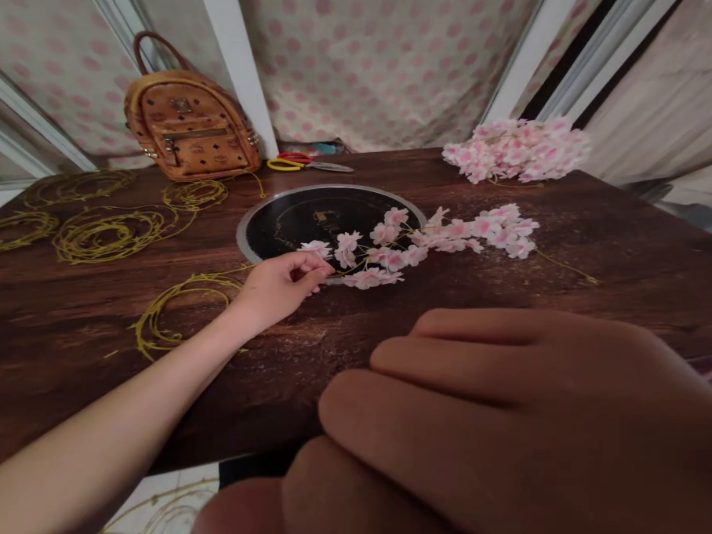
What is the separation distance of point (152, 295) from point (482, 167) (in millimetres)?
619

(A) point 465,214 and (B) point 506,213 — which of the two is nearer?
(B) point 506,213

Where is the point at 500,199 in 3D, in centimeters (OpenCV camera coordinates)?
(27.5, -17.2, 47.9)

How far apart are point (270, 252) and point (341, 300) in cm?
14.6

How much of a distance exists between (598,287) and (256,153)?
66.2cm

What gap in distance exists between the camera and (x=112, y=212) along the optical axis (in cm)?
40.5

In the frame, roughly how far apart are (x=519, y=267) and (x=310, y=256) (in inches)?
11.52

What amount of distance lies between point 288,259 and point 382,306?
133 mm

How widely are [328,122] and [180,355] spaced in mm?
770

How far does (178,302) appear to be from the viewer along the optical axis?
0.974ft

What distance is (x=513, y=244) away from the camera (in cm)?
35.6

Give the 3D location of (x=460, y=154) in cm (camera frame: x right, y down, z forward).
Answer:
(20.6, -29.5, 48.9)

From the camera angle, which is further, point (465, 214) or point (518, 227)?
point (465, 214)

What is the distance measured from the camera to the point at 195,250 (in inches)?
14.08

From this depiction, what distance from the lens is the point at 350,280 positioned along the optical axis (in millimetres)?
297

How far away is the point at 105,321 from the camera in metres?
0.278

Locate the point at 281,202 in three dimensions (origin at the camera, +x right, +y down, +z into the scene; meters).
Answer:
(-0.140, -0.159, 0.448)

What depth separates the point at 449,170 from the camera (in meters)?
0.557

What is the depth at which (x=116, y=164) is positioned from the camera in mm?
617

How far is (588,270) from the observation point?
0.358 metres
